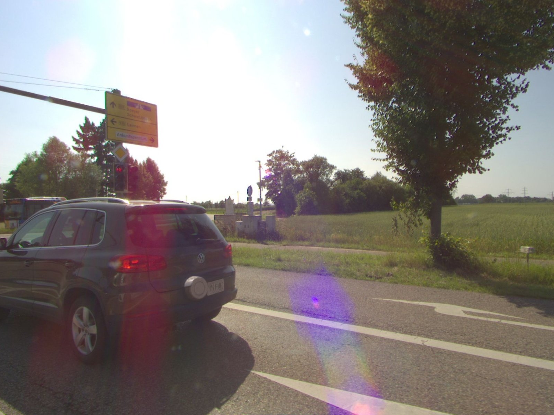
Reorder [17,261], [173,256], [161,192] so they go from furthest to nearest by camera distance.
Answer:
[161,192], [17,261], [173,256]

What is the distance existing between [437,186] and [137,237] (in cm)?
793

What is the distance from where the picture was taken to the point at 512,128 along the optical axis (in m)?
8.37

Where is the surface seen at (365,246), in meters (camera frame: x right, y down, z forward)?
(3.93, 1.64, 14.88)

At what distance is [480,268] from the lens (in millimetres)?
8597

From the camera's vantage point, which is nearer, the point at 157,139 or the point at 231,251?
the point at 231,251

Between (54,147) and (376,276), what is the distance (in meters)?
50.1

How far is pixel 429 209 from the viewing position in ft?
29.6

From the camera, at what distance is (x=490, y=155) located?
8.27m

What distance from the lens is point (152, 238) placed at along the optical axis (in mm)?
3523

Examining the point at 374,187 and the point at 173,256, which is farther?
the point at 374,187

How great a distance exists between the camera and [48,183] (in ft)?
145

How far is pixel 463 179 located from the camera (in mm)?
8797

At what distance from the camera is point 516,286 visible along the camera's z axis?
6.85 meters

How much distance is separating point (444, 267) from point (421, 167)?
2584 mm

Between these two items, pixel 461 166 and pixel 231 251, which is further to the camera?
pixel 461 166

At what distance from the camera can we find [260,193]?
31.4 meters

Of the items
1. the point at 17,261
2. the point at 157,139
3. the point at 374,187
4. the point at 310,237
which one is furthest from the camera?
the point at 374,187

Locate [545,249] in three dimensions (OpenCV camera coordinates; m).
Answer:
(9.92, 1.51, 12.27)

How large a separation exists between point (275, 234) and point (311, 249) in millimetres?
3744

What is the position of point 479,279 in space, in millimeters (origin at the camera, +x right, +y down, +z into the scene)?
(4672, 1614, 7703)

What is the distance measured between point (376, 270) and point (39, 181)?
47986 millimetres

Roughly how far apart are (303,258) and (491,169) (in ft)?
19.5
